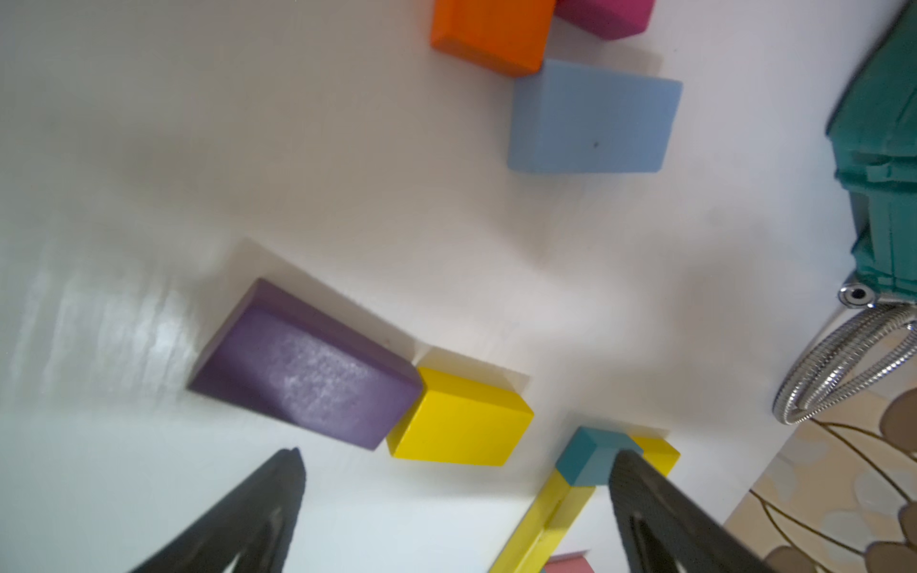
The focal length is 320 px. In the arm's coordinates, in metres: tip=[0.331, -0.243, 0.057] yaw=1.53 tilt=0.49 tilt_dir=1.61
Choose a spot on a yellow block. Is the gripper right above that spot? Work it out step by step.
Yellow block: pixel (466, 422)
Where the gripper would land: (425, 409)
Error right in the picture ≈ 0.017 m
Error up in the picture ≈ -0.013 m
Picture right, in the arm's axes = (cos(yaw), sin(yaw)) = (cos(1.53), sin(1.53)) = (0.041, 0.999)
Picture up, in the arm's axes = (-sin(yaw), cos(yaw)) = (-0.999, 0.041)
Move = error right × picture right + error up × picture up = 0.017 × (0.041, 0.999) + (-0.013) × (-0.999, 0.041) = (0.014, 0.016) m
Target = tip + move = (0.331, -0.243) + (0.014, 0.016) = (0.345, -0.227) m
Length of the move = √(0.014² + 0.016²) = 0.021 m
Lined up (within 0.02 m)? 0.021 ≥ 0.02, so no
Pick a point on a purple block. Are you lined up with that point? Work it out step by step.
Purple block: pixel (284, 363)
Where the gripper would land: (425, 409)
Error right in the picture ≈ -0.038 m
Error up in the picture ≈ 0.031 m
Picture right, in the arm's axes = (cos(yaw), sin(yaw)) = (cos(1.53), sin(1.53)) = (0.041, 0.999)
Picture up, in the arm's axes = (-sin(yaw), cos(yaw)) = (-0.999, 0.041)
Move = error right × picture right + error up × picture up = -0.038 × (0.041, 0.999) + 0.031 × (-0.999, 0.041) = (-0.033, -0.037) m
Target = tip + move = (0.331, -0.243) + (-0.033, -0.037) = (0.298, -0.280) m
Length of the move = √((-0.033)² + (-0.037)²) = 0.050 m
Lined up (within 0.02 m)? 0.050 ≥ 0.02, so no
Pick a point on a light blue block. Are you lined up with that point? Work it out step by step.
Light blue block: pixel (593, 118)
Where the gripper would land: (425, 409)
Error right in the picture ≈ 0.061 m
Error up in the picture ≈ 0.089 m
Picture right, in the arm's axes = (cos(yaw), sin(yaw)) = (cos(1.53), sin(1.53)) = (0.041, 0.999)
Picture up, in the arm's axes = (-sin(yaw), cos(yaw)) = (-0.999, 0.041)
Move = error right × picture right + error up × picture up = 0.061 × (0.041, 0.999) + 0.089 × (-0.999, 0.041) = (-0.086, 0.065) m
Target = tip + move = (0.331, -0.243) + (-0.086, 0.065) = (0.245, -0.178) m
Length of the move = √((-0.086)² + 0.065²) = 0.108 m
Lined up (within 0.02 m)? 0.108 ≥ 0.02, so no
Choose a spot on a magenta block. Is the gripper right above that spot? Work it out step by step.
Magenta block: pixel (613, 18)
Where the gripper would land: (425, 409)
Error right in the picture ≈ 0.065 m
Error up in the picture ≈ 0.113 m
Picture right, in the arm's axes = (cos(yaw), sin(yaw)) = (cos(1.53), sin(1.53)) = (0.041, 0.999)
Picture up, in the arm's axes = (-sin(yaw), cos(yaw)) = (-0.999, 0.041)
Move = error right × picture right + error up × picture up = 0.065 × (0.041, 0.999) + 0.113 × (-0.999, 0.041) = (-0.110, 0.070) m
Target = tip + move = (0.331, -0.243) + (-0.110, 0.070) = (0.221, -0.173) m
Length of the move = √((-0.110)² + 0.070²) = 0.130 m
Lined up (within 0.02 m)? 0.130 ≥ 0.02, so no
